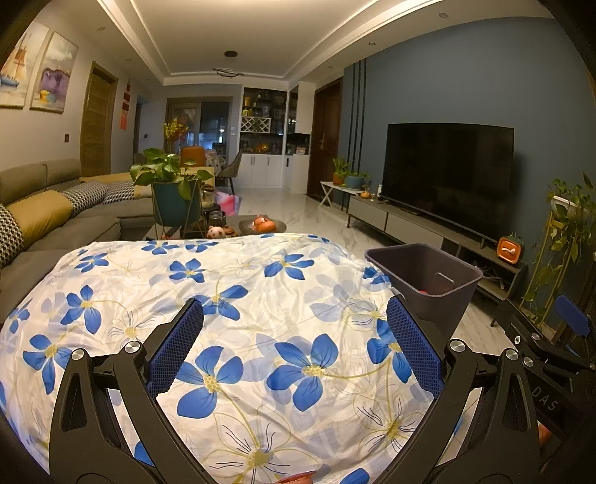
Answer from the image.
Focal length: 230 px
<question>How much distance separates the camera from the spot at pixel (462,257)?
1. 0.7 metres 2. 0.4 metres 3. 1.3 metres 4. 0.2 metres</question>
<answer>3</answer>
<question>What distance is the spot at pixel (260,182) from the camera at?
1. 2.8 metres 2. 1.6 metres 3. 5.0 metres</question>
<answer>3</answer>
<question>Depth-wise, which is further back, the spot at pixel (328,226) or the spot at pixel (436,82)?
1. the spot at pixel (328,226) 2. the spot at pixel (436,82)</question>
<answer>1</answer>
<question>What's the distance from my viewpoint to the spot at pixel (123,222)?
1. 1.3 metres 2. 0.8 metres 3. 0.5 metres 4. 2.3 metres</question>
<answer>1</answer>
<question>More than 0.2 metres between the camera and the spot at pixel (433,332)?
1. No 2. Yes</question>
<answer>1</answer>
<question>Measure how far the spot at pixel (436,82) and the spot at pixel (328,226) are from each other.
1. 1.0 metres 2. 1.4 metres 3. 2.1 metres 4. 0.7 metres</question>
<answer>3</answer>
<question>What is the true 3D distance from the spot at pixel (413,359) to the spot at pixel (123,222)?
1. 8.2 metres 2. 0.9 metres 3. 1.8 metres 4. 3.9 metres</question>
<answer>3</answer>
